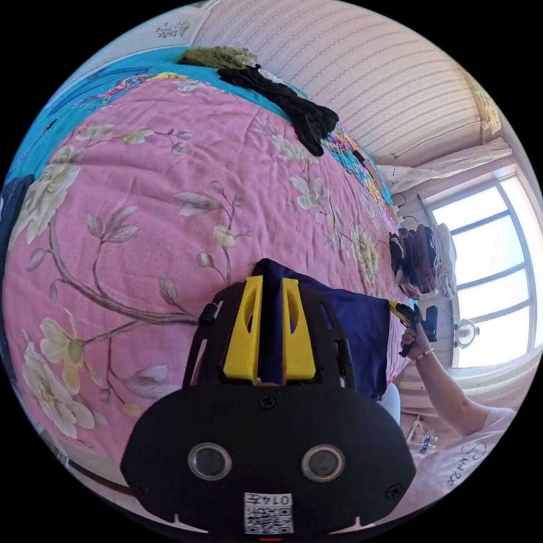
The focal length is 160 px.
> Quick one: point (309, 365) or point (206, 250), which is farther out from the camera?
Point (206, 250).
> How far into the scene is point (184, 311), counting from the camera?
15.0 centimeters.
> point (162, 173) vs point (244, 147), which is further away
Point (244, 147).
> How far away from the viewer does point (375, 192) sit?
89.0 centimeters.
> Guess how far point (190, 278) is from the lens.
15.9 centimeters.
